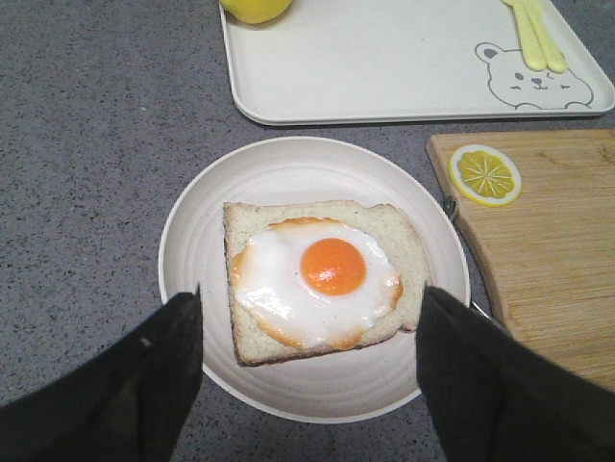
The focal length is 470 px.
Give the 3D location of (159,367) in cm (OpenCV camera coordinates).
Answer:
(-2.7, 2.8, 8.5)

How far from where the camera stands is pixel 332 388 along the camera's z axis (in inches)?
11.05

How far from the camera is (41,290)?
289 mm

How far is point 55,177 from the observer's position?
0.334 meters

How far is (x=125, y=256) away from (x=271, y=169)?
0.389 feet

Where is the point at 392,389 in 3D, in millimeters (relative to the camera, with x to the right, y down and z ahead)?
(50, 106, 279)

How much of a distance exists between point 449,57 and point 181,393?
45.8cm

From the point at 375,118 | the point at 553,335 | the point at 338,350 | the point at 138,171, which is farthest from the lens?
the point at 375,118

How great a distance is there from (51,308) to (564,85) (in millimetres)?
491

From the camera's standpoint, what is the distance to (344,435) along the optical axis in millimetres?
274

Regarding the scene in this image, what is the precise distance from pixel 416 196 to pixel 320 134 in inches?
4.04

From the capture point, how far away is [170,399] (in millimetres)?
90

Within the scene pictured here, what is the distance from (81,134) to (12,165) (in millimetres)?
51

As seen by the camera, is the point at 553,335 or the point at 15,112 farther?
the point at 15,112

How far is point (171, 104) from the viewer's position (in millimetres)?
389

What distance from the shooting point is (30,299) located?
0.286m

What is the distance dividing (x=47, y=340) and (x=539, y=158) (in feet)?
1.263

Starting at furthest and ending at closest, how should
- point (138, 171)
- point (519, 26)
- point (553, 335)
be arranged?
point (519, 26) → point (138, 171) → point (553, 335)

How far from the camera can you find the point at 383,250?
317 millimetres

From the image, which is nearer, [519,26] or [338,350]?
[338,350]

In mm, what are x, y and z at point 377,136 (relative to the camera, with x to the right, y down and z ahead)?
(59, -63, 407)

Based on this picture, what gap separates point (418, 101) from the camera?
0.435m
